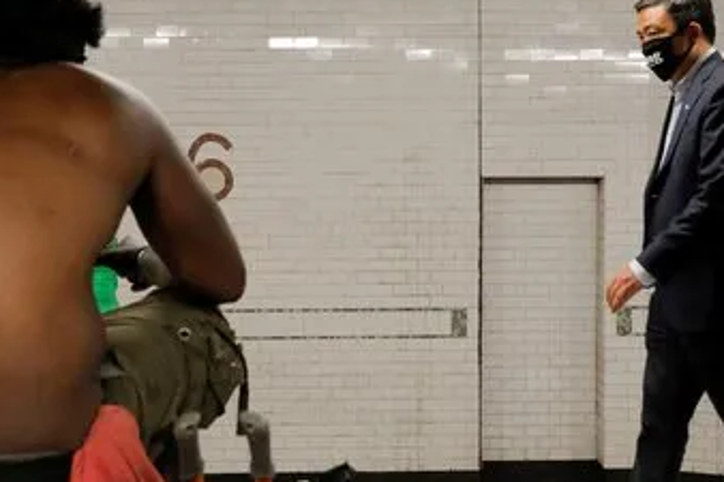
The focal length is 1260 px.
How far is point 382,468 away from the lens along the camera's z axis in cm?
707

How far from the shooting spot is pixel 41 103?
8.29 feet

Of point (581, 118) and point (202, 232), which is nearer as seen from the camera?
point (202, 232)

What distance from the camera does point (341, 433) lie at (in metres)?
7.06

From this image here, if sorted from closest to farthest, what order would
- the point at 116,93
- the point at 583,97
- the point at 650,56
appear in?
the point at 116,93, the point at 650,56, the point at 583,97

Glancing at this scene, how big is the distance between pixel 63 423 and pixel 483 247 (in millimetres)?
4876

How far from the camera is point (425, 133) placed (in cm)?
693

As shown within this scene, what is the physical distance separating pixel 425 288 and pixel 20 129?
4.62 meters

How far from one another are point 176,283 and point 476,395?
4.30m

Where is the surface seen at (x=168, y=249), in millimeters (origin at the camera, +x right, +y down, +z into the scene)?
(-423, 19, 2768)

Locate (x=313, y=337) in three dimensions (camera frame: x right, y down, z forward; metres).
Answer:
(-0.27, 0.54, 7.01)

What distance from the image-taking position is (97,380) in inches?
98.8

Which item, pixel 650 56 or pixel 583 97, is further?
pixel 583 97

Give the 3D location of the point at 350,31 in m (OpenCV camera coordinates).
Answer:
(-0.06, -1.16, 6.94)

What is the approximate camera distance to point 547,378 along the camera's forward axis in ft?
23.6

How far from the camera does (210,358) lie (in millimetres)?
2938

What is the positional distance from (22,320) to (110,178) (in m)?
0.33

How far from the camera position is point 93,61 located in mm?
7049

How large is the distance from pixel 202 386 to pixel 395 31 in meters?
4.32

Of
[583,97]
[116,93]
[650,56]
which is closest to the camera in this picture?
[116,93]

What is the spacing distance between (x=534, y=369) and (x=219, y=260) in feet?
15.2

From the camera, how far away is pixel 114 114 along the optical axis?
8.37ft

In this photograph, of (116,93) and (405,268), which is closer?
(116,93)
